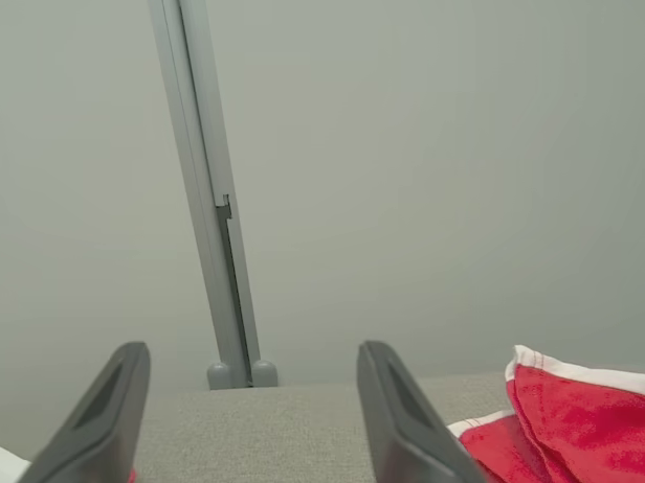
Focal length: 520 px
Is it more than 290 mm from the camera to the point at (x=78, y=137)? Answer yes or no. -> yes
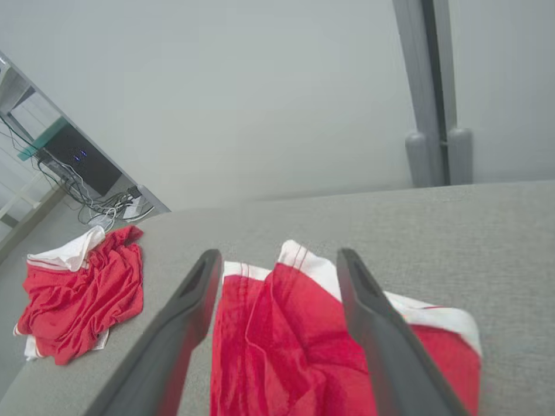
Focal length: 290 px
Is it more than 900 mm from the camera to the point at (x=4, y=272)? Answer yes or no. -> yes
